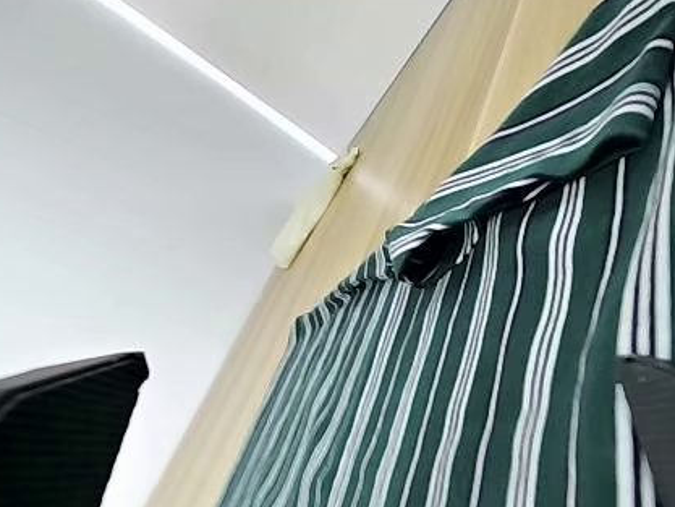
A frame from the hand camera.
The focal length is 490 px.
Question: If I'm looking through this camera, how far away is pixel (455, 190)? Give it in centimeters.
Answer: approximately 24.6 centimeters

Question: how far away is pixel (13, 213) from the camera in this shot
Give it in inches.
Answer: approximately 28.9 inches

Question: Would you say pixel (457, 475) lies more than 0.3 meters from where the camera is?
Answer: no

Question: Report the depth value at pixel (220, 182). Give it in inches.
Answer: approximately 35.4 inches

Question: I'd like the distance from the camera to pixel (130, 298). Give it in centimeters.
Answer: approximately 75.6 centimeters

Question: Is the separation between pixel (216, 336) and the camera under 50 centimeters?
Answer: no

